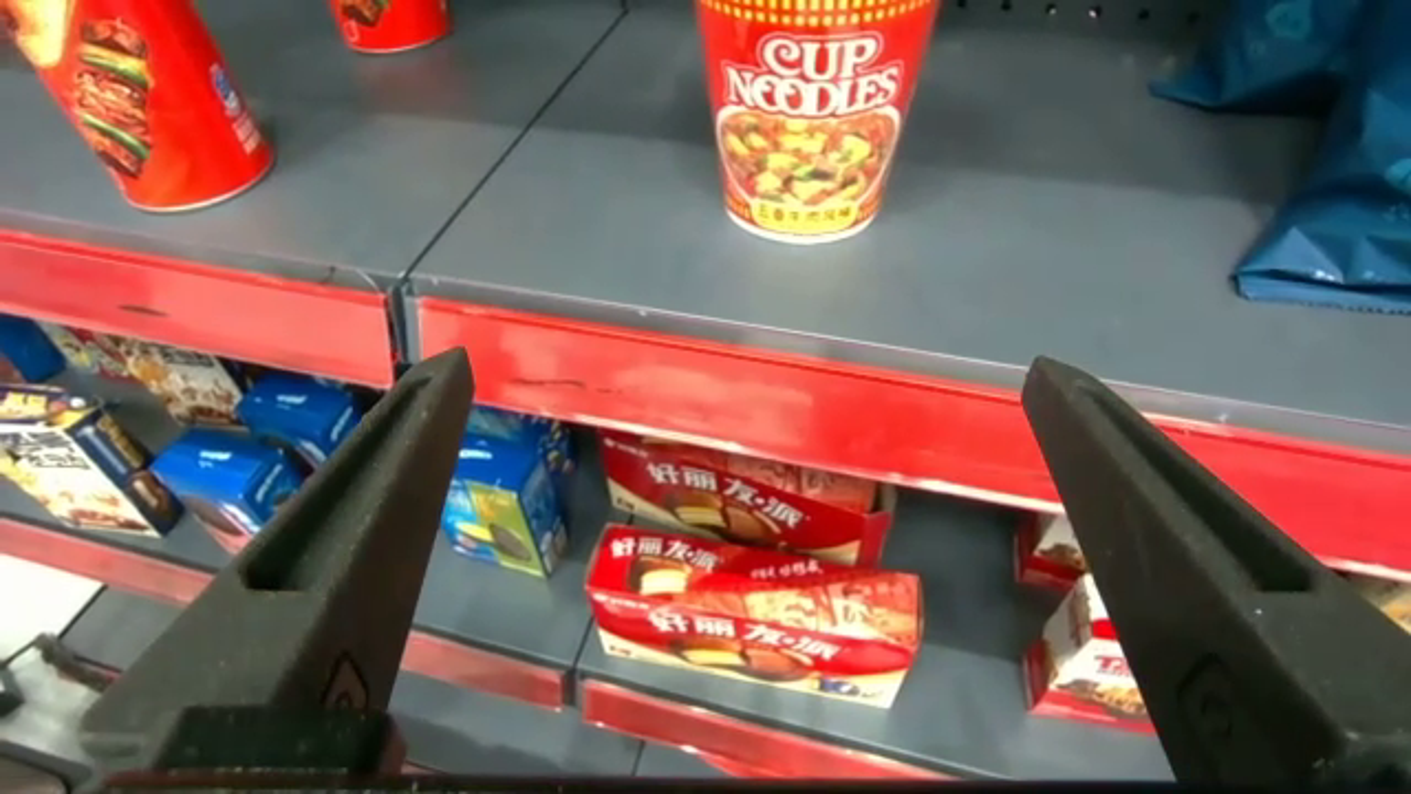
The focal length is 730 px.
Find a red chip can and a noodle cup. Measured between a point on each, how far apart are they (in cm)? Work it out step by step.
Red chip can: pixel (124, 56), depth ≈ 27.8 cm
Noodle cup: pixel (810, 58), depth ≈ 24.3 cm
Gap across the image ≈ 26.0 cm
Depth gap = 27.8 − 24.3 = 3.5 cm
Straight-line distance = √(gap across the image² + depth gap²) = √(26.0² + 3.5²) = 26.2 cm
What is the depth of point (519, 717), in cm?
73.7
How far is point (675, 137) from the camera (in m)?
0.360
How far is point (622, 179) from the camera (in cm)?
33.9
